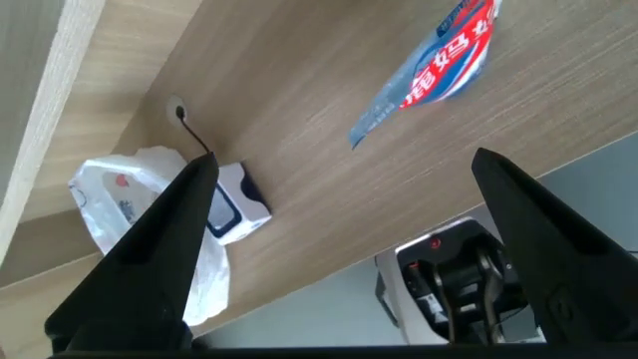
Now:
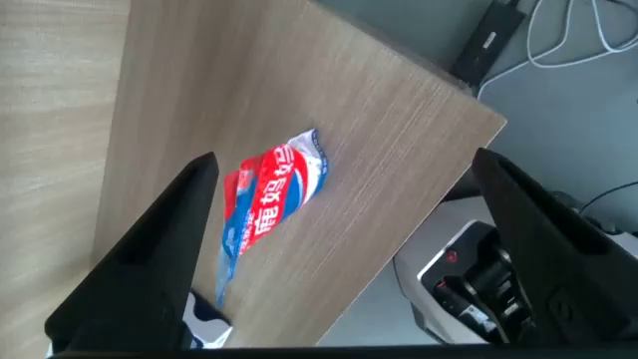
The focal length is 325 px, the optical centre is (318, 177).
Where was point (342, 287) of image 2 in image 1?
[426, 202]
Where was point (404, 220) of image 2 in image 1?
[537, 150]
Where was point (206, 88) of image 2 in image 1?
out of view
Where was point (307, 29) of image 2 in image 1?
out of view
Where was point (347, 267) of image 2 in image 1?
[443, 183]
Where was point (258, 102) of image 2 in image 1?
out of view
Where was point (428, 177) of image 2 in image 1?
[594, 109]
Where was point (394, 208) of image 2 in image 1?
[532, 134]
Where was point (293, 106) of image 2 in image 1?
out of view
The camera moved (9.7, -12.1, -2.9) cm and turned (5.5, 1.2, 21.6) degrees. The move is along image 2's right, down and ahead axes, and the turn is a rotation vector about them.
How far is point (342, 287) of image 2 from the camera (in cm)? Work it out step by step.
Match in image 1: (426, 202)
Lens distortion: small
Without the rotation = (426, 202) rotated by (-5.5, -1.2, -21.6) degrees = (427, 192)
Shift in y = 192 − 287 = -95 px
Pixels from centre = 192 − 177 = 15 px
Depth = (focal length × move down − pixels from centre × move ahead) / shift = (325 × (-12.1) − 15 × (-2.9)) / (-95) = (-3932.5 − (-43.5)) / (-95) = -3889 / (-95) = 40.9 cm
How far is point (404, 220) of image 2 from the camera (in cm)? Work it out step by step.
Match in image 1: (537, 150)
Lens distortion: small
Without the rotation = (537, 150) rotated by (-5.5, -1.2, -21.6) degrees = (505, 105)
Shift in y = 105 − 220 = -115 px
Pixels from centre = 105 − 177 = -72 px
Depth = (focal length × move down − pixels from centre × move ahead) / shift = (325 × (-12.1) − (-72) × (-2.9)) / (-115) = (-3932.5 − 208.8) / (-115) = -4141.3 / (-115) = 36.0 cm
